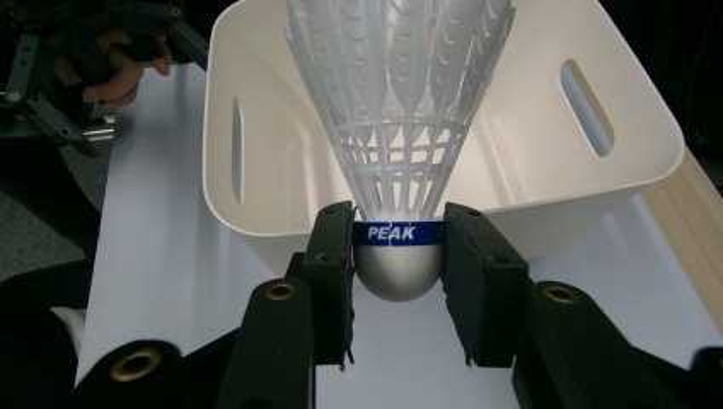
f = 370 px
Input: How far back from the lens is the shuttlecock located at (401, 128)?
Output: Around 8.5 centimeters.
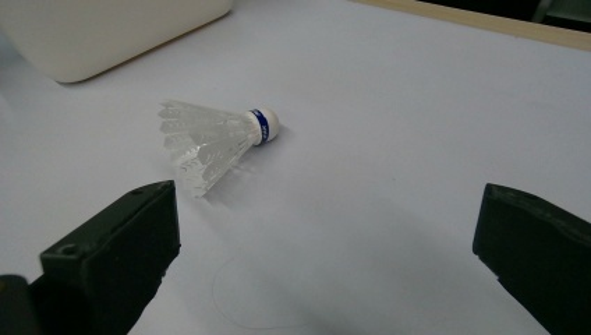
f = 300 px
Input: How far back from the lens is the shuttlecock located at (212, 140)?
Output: Around 18.0 centimeters.
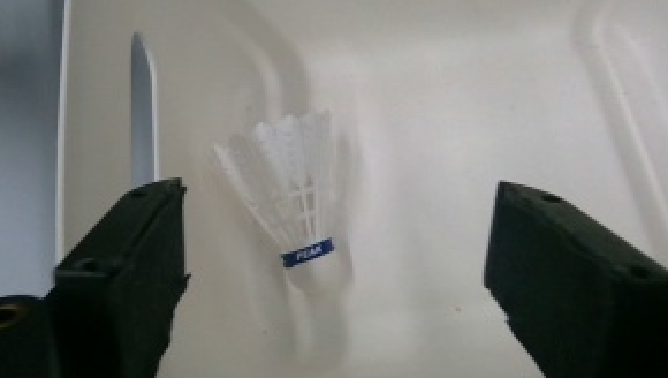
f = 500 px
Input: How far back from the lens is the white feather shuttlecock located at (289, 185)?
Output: Around 22.5 centimeters.
